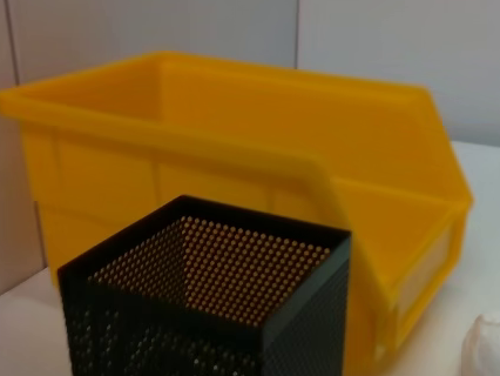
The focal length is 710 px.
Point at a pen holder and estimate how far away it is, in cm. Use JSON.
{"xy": [204, 313], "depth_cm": 20.0}
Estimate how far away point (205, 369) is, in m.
0.21
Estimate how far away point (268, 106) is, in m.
0.44
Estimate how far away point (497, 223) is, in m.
0.53
